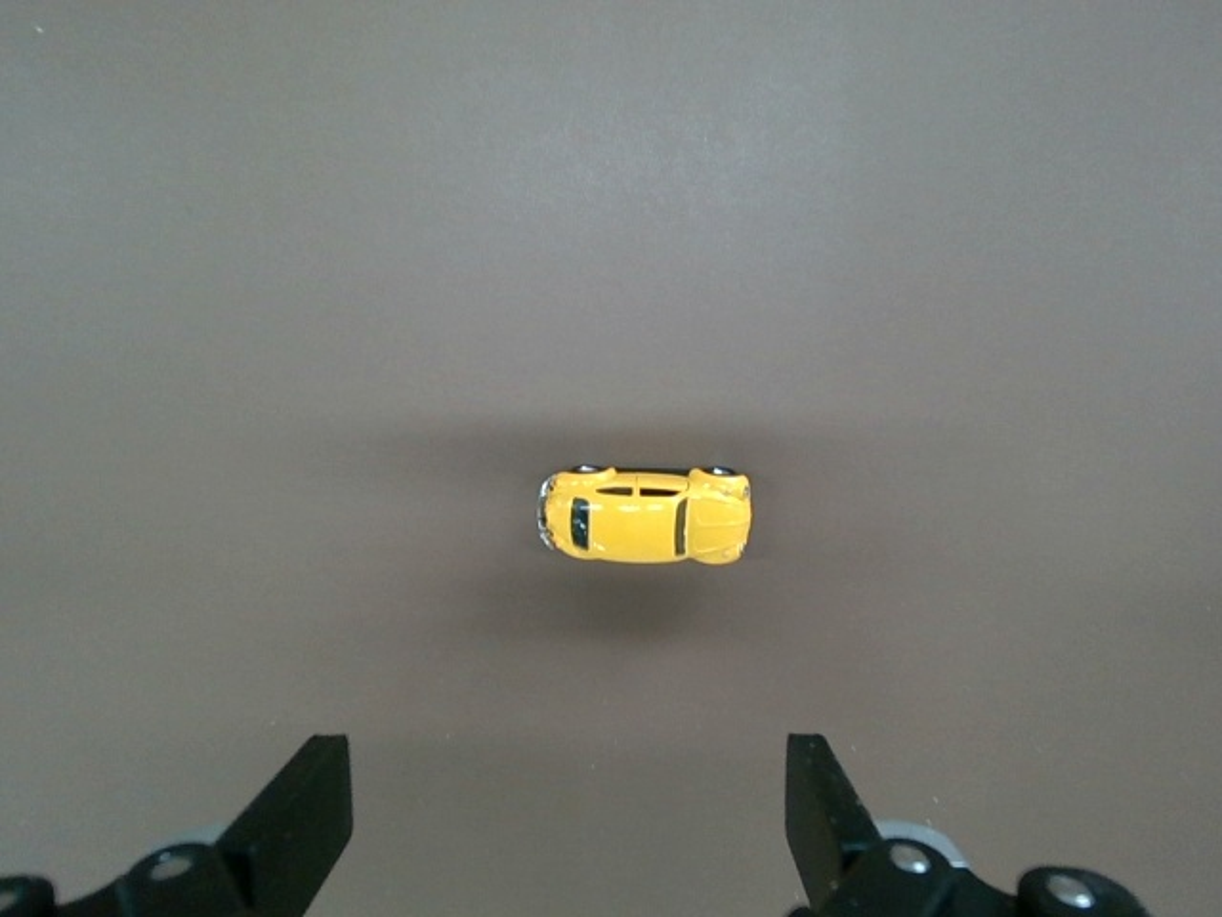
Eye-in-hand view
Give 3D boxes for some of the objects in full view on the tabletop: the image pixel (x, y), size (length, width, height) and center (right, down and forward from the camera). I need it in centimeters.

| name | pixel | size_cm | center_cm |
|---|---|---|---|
| yellow toy car | [585, 512] | [10.6, 4.6, 3.2] | [1.7, 2.8, 37.9] |

